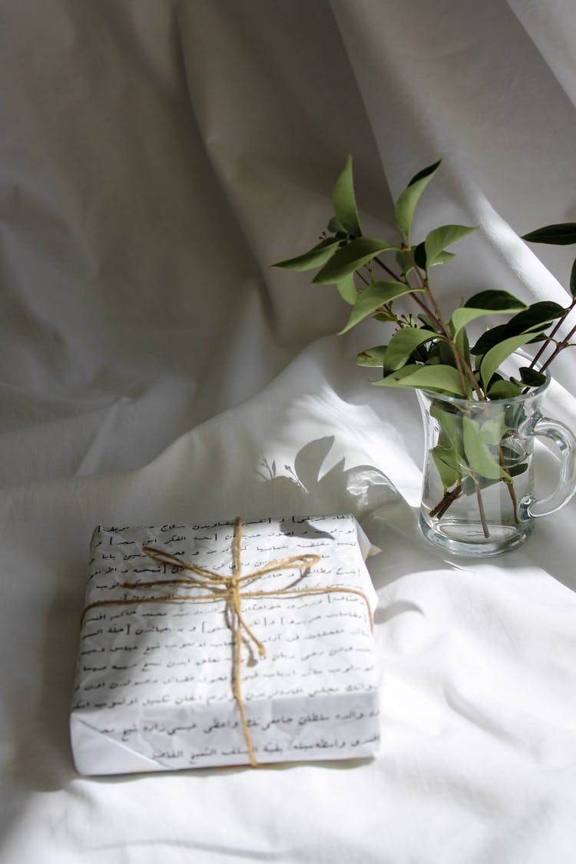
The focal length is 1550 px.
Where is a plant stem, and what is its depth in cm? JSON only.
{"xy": [481, 505], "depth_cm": 99.4}
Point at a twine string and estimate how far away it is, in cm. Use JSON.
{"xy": [230, 597], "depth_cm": 91.1}
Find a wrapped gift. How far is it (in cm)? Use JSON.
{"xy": [226, 647], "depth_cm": 87.7}
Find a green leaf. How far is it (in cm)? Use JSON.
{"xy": [520, 324], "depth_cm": 96.6}
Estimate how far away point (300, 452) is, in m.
1.05
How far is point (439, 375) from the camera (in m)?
0.93
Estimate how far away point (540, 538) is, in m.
1.02
